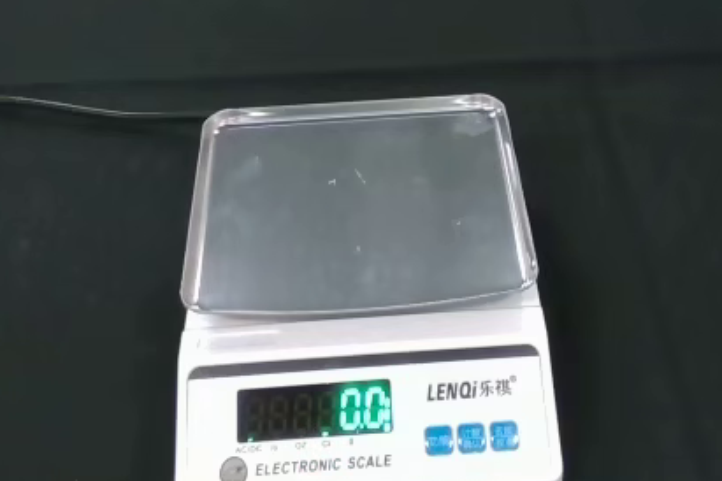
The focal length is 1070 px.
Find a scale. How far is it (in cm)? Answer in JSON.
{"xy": [364, 351], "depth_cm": 54.6}
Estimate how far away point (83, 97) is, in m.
0.784
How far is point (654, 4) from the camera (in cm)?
86.5
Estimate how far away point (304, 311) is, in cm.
55.3
